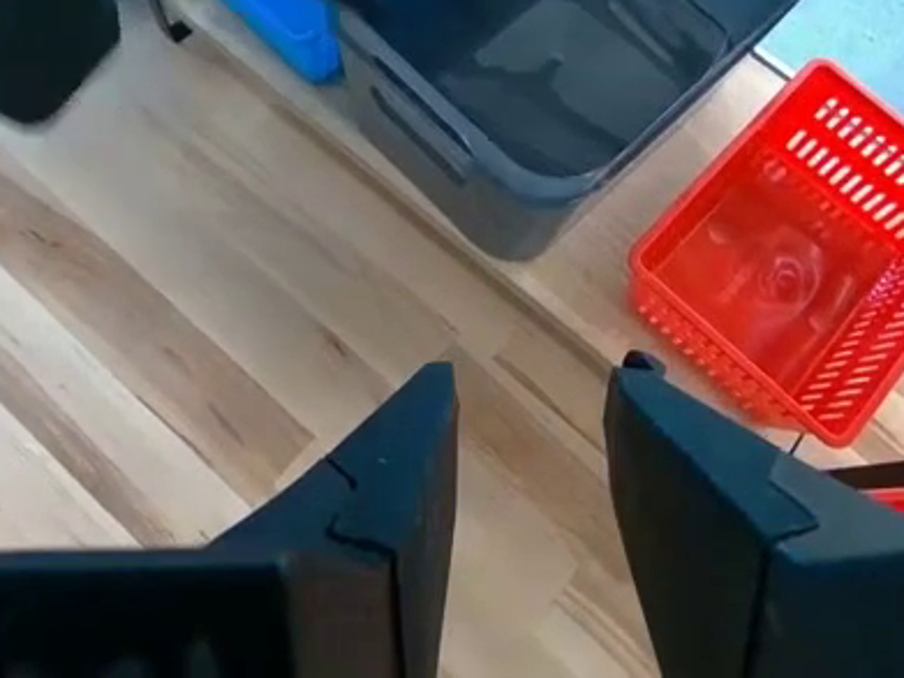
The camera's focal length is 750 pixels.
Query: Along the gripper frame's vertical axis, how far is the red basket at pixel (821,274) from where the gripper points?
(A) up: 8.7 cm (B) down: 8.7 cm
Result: (B) down: 8.7 cm
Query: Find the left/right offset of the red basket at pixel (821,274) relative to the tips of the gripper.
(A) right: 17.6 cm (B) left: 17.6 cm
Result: (A) right: 17.6 cm
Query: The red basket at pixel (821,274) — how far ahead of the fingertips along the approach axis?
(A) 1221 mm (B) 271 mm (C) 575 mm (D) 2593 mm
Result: (B) 271 mm
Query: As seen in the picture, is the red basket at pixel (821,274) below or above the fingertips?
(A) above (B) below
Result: (A) above
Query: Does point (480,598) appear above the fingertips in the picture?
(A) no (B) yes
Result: (A) no
